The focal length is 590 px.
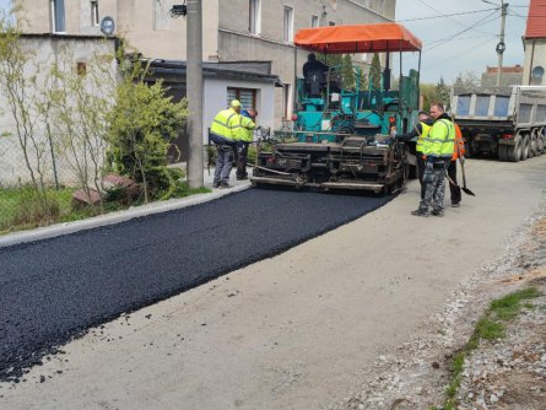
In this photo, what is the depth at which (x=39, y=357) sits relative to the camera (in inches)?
162

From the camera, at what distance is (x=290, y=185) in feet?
36.4

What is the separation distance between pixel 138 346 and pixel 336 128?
8.18 metres

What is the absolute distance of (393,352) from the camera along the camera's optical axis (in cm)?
430

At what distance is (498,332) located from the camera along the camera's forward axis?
14.2 ft

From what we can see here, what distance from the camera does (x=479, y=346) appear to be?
413cm

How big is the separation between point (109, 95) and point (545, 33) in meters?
31.9

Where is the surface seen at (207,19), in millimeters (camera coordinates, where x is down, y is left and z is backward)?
(-6534, 2284, -20719)

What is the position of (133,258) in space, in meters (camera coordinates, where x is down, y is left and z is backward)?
(0.59, 1.54, -6.49)

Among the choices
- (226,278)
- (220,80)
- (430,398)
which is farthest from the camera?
(220,80)

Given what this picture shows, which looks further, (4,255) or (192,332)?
(4,255)

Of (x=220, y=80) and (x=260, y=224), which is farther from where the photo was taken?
(x=220, y=80)

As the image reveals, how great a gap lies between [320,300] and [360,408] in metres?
1.93

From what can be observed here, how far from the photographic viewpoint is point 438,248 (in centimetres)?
736

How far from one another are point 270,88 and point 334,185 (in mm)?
9425

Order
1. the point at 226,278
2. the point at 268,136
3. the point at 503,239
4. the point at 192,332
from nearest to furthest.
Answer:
the point at 192,332 < the point at 226,278 < the point at 503,239 < the point at 268,136

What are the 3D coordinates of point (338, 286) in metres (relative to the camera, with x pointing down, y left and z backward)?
(0.81, -0.64, -5.80)

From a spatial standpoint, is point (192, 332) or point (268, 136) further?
point (268, 136)

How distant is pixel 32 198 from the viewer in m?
8.40

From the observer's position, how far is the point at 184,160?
15786mm

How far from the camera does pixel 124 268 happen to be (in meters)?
6.13

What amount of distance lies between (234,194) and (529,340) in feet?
23.4

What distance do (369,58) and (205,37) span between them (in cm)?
929
